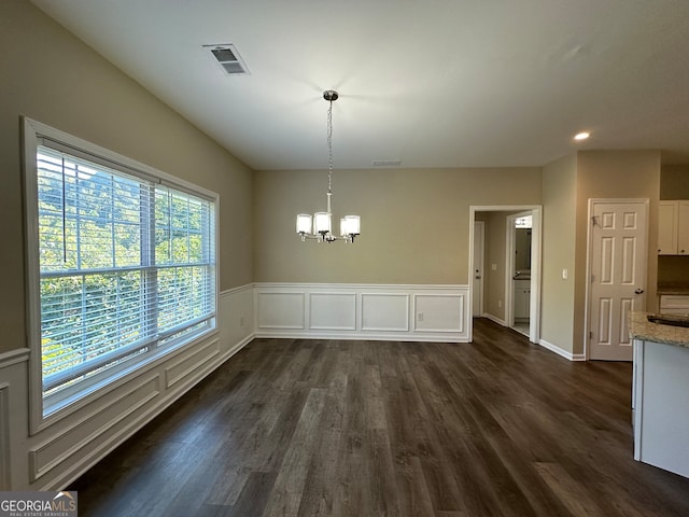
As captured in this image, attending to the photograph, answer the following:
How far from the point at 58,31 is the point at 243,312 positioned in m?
3.44

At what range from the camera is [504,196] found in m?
4.41

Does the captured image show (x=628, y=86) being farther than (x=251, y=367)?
No

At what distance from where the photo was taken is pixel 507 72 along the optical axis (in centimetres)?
203

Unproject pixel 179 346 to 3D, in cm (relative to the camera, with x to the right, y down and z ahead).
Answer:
(-164, 87, 276)

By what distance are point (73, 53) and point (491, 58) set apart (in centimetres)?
270

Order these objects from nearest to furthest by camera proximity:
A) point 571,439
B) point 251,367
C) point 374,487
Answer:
point 374,487 < point 571,439 < point 251,367

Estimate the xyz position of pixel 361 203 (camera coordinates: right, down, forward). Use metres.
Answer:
(0.27, -0.91, 4.55)

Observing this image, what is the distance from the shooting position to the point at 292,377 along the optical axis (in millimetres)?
3180

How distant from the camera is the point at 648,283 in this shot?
3.59m

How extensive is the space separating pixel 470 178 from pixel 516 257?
7.89 feet

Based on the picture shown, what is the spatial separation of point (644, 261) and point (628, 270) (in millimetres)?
213

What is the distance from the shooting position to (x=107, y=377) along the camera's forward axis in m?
2.00

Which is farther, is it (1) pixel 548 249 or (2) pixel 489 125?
(1) pixel 548 249

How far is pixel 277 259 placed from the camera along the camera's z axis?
15.3 ft

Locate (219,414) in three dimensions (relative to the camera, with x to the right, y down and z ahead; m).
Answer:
(-1.11, 1.37, 2.45)

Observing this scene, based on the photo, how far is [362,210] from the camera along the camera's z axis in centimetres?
456

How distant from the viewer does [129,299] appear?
7.29ft

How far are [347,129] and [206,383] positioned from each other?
317cm

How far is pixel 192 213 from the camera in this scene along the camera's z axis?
10.0 ft

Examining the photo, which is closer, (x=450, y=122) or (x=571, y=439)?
(x=571, y=439)

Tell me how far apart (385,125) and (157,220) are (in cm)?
242

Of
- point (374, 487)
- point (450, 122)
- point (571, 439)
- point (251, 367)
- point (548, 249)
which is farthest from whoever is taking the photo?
point (548, 249)
